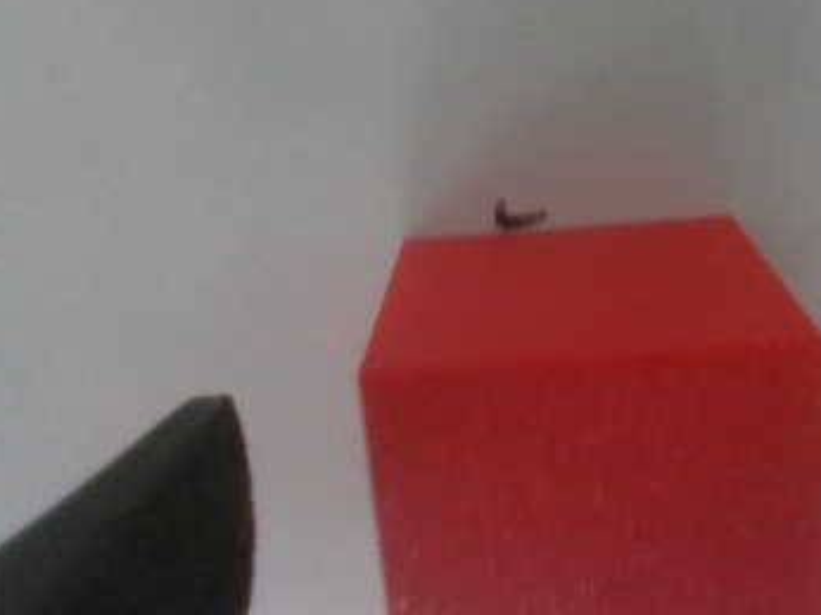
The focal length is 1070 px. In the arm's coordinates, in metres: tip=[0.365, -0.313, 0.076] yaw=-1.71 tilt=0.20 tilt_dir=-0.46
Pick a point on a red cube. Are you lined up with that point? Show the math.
Red cube: at (594, 414)
Where the gripper would land: (600, 451)
Gap right in the picture ≈ -0.001 m
Gap up in the picture ≈ 0.007 m
Picture right, in the arm's axes = (cos(yaw), sin(yaw)) = (cos(-1.71), sin(-1.71)) = (-0.139, -0.990)
Picture up, in the arm's axes = (-sin(yaw), cos(yaw)) = (0.990, -0.139)
Move = gap right × picture right + gap up × picture up = -0.001 × (-0.139, -0.990) + 0.007 × (0.990, -0.139) = (0.007, 0.000) m
New position = tip + move = (0.365, -0.313) + (0.007, 0.000) = (0.372, -0.313) m
Length of the move = √(0.007² + 0.000²) = 0.007 m
Lined up (within 0.02 m)? 0.007 < 0.02, so yes
